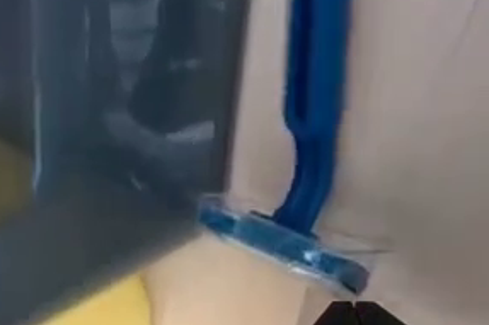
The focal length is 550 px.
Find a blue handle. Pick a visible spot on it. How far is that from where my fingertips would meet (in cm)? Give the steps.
Where the fingertips would meet: at (356, 323), depth ≈ 10.9 cm
Blue handle: at (299, 108), depth ≈ 11.7 cm
Ahead = object depth - fingertip depth = 11.7 - 10.9 = 0.8 cm
Right of the fingertips ≈ -1.1 cm
Down from the fingertips ≈ -4.4 cm
Distance = √(ahead² + right² + down²) = √(0.8² + (-1.1)² + (-4.4)²) = 4.6 cm
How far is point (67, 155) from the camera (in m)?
0.098
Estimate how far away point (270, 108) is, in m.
0.127
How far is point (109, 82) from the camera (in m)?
0.100
